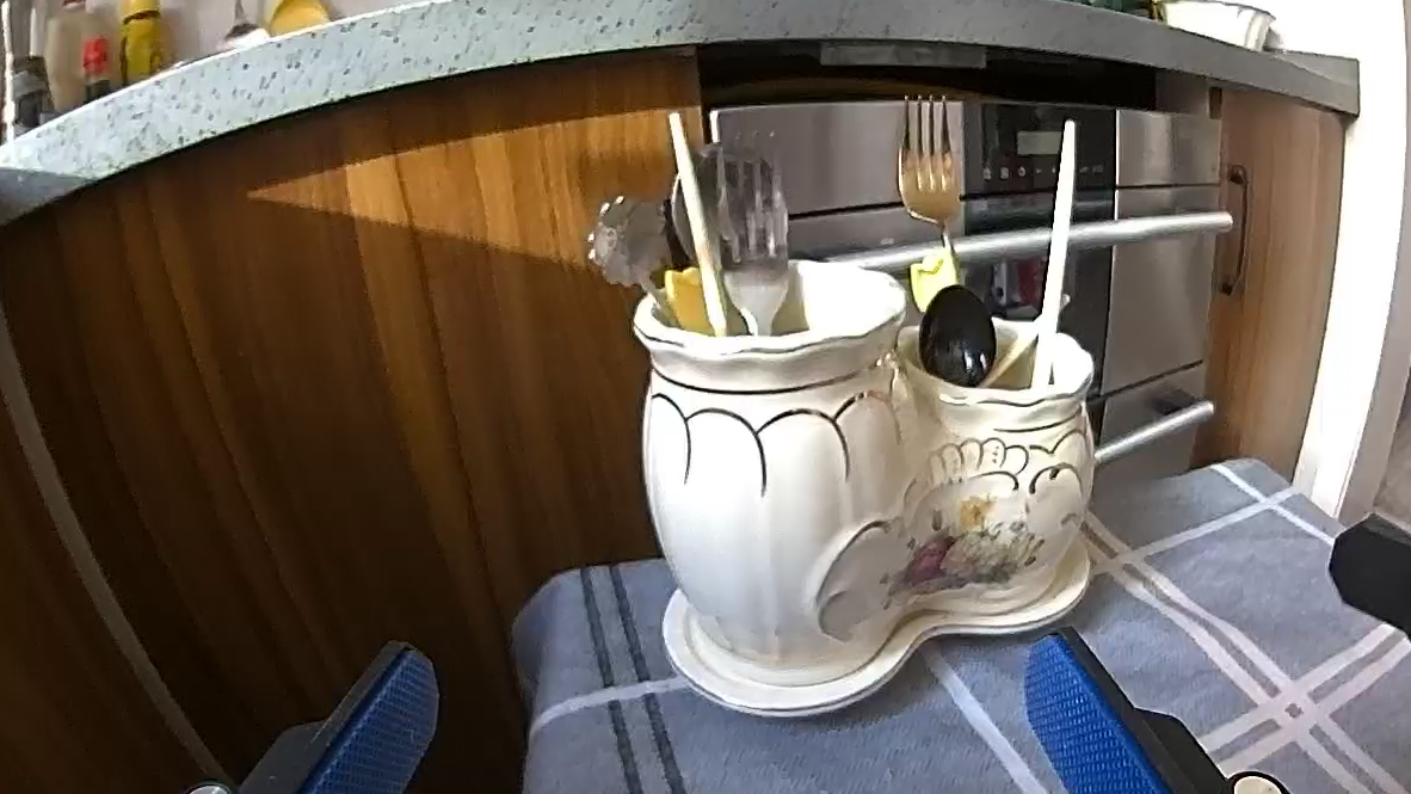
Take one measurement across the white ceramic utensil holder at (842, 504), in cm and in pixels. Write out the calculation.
Real size ≈ 14.8 cm
Edge pixels: (857, 268), (884, 677)
Apparent size = √((884 − 857)² + (677 − 268)²) = 410 px
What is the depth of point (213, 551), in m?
0.391
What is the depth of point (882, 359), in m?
0.216
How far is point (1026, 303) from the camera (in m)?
0.593
